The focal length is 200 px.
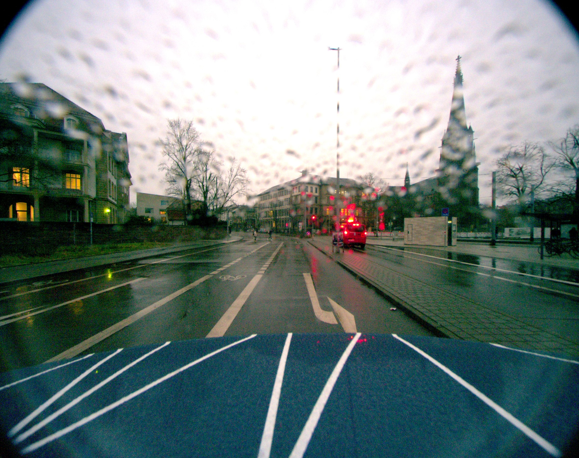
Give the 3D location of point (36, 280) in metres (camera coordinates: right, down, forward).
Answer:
(-8.96, 1.72, 7.17)

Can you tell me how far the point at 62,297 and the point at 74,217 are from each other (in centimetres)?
3538

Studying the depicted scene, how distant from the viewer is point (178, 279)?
7.36 meters

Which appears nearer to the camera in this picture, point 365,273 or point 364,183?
point 365,273

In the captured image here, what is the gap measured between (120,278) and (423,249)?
22850 millimetres

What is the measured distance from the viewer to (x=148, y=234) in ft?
83.3

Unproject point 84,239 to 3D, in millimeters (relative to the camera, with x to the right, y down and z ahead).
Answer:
(-21424, 868, 21135)

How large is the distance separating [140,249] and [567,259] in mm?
28266

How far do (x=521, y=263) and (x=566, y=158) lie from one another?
52.7 m

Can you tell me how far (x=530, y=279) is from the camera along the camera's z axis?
23.3 ft

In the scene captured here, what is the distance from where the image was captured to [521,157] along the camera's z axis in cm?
4143

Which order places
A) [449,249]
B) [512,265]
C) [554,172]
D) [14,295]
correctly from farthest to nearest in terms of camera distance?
1. [554,172]
2. [449,249]
3. [512,265]
4. [14,295]

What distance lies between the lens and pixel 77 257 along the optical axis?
11.7 meters

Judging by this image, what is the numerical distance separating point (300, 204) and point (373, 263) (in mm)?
70289

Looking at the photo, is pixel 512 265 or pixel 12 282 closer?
pixel 12 282

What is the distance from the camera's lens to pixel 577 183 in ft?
123

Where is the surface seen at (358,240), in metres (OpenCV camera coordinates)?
(5.51, 0.71, 16.42)

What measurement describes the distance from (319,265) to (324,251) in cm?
480

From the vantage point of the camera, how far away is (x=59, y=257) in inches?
459

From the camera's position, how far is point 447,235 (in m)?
18.3

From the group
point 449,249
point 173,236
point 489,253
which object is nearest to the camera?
point 489,253

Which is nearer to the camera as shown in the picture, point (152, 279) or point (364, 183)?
point (152, 279)

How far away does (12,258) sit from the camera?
11.0 metres
